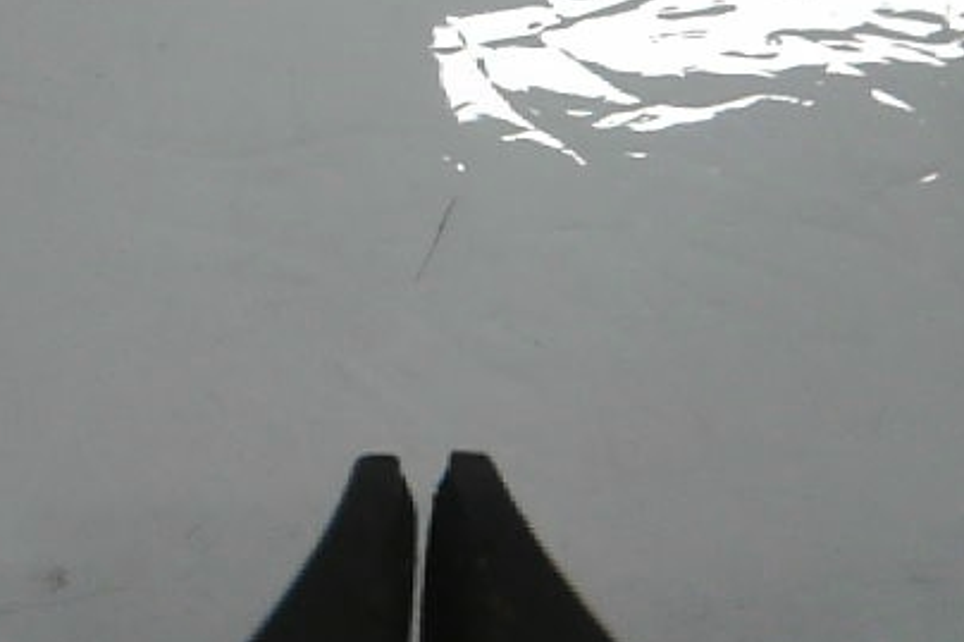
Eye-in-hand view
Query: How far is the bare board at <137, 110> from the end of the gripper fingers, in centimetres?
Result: 13.4 centimetres
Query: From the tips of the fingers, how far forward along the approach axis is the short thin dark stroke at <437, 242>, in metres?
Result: 0.101 metres
